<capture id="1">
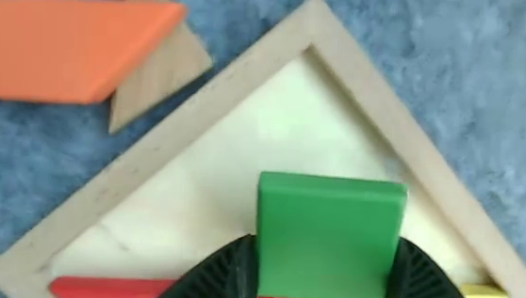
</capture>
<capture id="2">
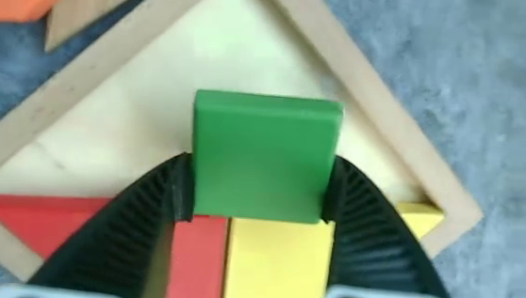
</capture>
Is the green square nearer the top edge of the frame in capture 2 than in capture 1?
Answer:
yes
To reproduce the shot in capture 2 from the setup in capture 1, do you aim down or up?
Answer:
down
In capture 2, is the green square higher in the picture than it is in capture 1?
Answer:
yes
